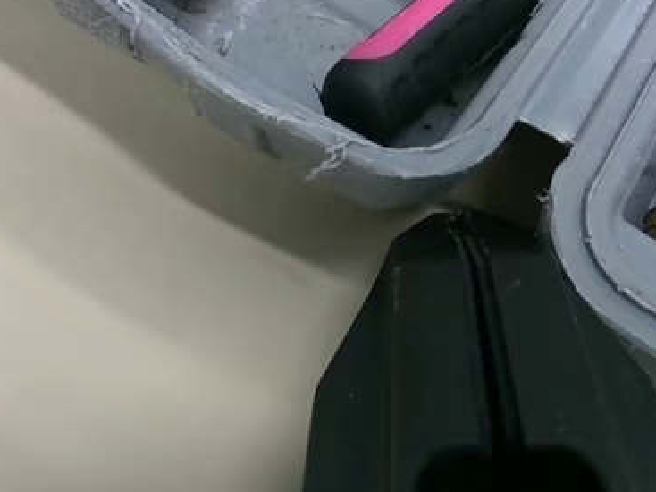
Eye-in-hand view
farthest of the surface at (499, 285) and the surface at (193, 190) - The surface at (193, 190)
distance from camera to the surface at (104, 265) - 9.9 cm
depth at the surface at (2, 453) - 9.1 cm
